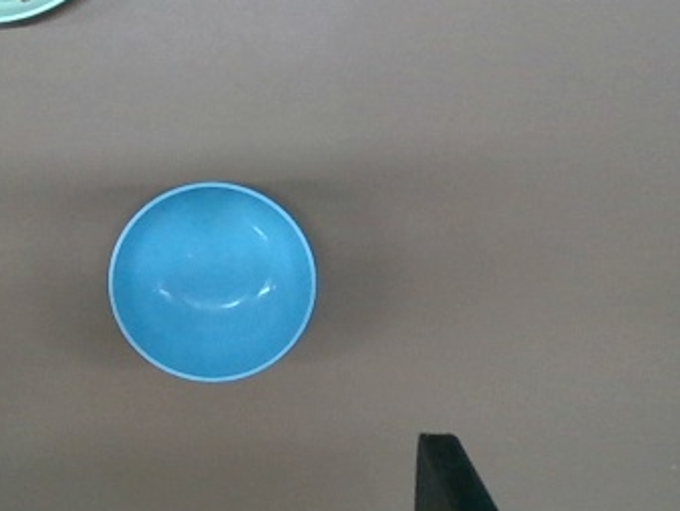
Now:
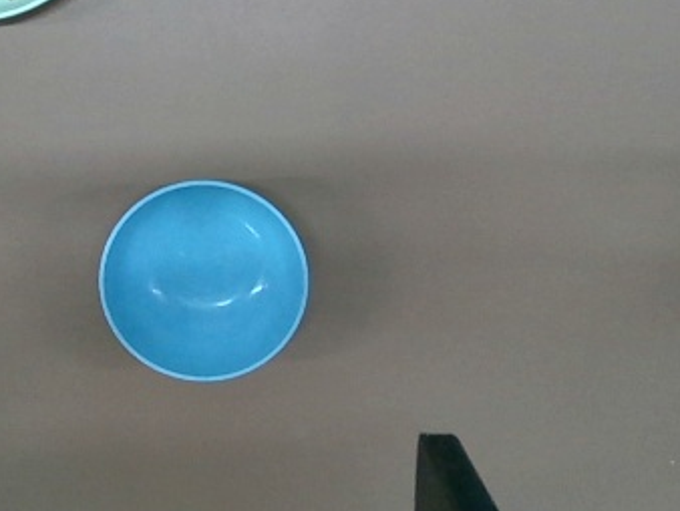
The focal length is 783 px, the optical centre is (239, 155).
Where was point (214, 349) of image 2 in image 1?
[221, 350]
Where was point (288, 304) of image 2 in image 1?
[295, 306]
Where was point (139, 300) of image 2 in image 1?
[148, 301]
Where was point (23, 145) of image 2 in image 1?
[33, 146]
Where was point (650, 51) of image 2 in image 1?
[655, 59]
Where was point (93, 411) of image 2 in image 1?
[100, 411]
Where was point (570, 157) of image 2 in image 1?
[575, 163]
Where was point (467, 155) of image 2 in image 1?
[474, 160]
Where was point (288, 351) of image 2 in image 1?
[294, 353]
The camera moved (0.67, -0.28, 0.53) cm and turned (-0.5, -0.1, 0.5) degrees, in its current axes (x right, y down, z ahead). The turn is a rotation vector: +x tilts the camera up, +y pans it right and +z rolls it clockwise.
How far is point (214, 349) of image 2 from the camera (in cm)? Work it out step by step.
Same point in image 1: (221, 350)
Lens distortion: small
With the camera's turn undone = (221, 350) rotated by (0.5, 0.1, -0.5) degrees = (224, 343)
Disparity in x = 224 - 214 = 10 px
Pixels from centre = 224 - 239 = -15 px
Depth = (focal length * move right - pixels from centre * move ahead) / disparity = (783 * 0.67 - (-15) * 0.53) / 10 = (524.61 - (-7.95)) / 10 = 532.56 / 10 = 53.3 cm
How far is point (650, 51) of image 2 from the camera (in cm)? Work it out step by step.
Same point in image 1: (655, 59)
Lens distortion: small
With the camera's turn undone = (655, 59) rotated by (0.5, 0.1, -0.5) degrees = (656, 48)
Disparity in x = 656 - 650 = 6 px, too small to triangulate
Depth by eye: about 53.2 cm
